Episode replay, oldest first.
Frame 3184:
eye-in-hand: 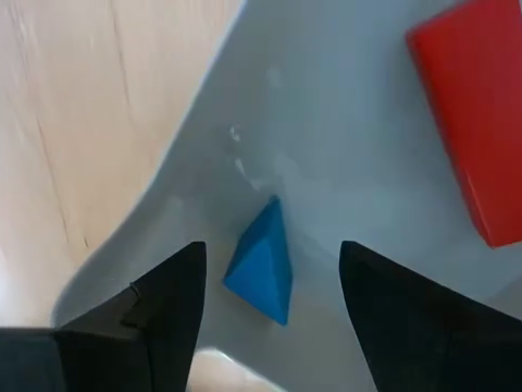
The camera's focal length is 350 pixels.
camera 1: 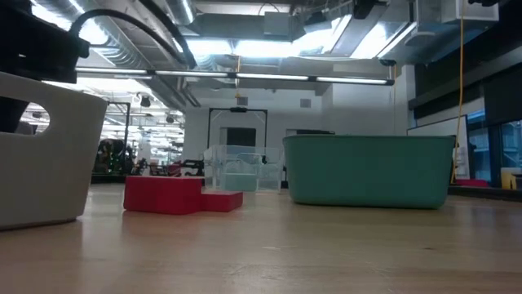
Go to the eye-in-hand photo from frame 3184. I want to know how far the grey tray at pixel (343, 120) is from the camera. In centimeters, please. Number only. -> 14.2
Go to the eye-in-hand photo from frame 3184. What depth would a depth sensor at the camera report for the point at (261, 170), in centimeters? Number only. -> 15.5
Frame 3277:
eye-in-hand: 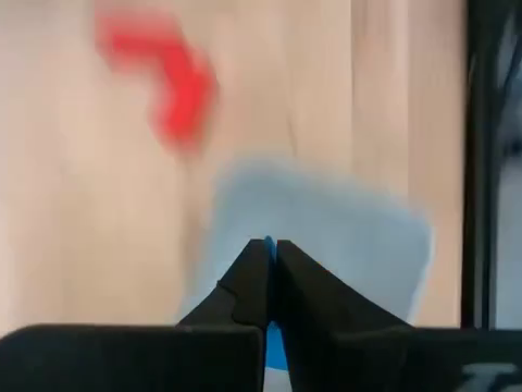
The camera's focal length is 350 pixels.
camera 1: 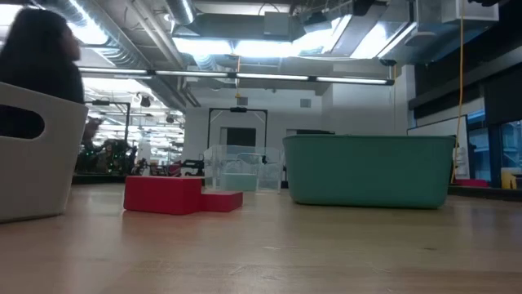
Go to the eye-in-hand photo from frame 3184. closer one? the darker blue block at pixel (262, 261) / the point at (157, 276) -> point at (157, 276)
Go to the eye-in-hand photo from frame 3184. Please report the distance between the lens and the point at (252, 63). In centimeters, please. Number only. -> 13.9
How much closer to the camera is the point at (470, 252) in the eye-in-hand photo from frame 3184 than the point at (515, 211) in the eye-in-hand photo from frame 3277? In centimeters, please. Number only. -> 16.9
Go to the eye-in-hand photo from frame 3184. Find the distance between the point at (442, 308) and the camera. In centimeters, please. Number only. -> 6.7
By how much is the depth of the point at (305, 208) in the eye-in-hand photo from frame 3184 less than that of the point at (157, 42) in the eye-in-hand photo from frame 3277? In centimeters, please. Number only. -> 12.1
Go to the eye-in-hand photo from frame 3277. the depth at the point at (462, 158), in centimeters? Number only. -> 31.7
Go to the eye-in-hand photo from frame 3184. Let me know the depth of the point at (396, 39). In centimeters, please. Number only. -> 12.9
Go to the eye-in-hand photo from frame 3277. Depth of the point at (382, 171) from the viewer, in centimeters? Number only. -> 30.9
